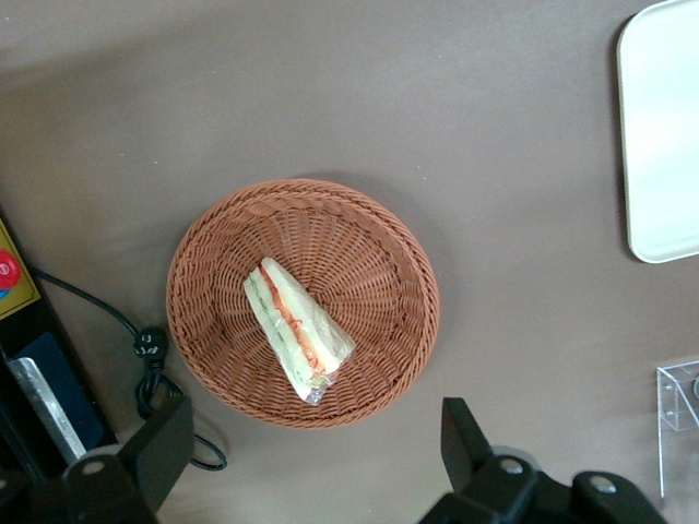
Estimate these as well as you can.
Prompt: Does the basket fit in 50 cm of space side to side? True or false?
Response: True

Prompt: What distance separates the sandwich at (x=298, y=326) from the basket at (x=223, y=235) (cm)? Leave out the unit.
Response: 13.1

